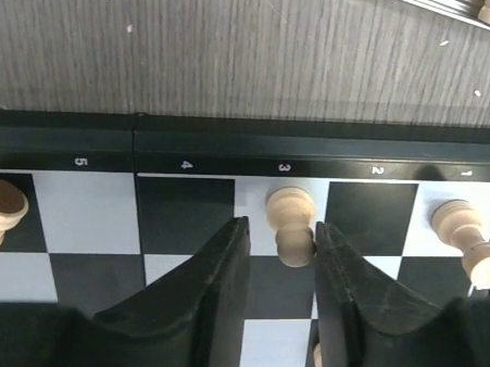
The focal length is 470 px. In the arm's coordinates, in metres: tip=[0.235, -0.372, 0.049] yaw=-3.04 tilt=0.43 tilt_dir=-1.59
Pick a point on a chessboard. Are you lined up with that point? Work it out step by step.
Chessboard: at (136, 182)
Where the gripper would land: (277, 228)
Error right in the picture ≈ -0.046 m
Error up in the picture ≈ 0.011 m
Picture right, in the arm's axes = (cos(yaw), sin(yaw)) = (cos(-3.04), sin(-3.04)) = (-0.995, -0.101)
Picture up, in the arm's axes = (-sin(yaw), cos(yaw)) = (0.101, -0.995)
Move = error right · picture right + error up · picture up = -0.046 · (-0.995, -0.101) + 0.011 · (0.101, -0.995) = (0.047, -0.006) m
New position = tip + move = (0.235, -0.372) + (0.047, -0.006) = (0.282, -0.378) m
Distance to move = √(0.047² + (-0.006)²) = 0.047 m
Lined up (within 0.02 m)? 0.047 ≥ 0.02, so no
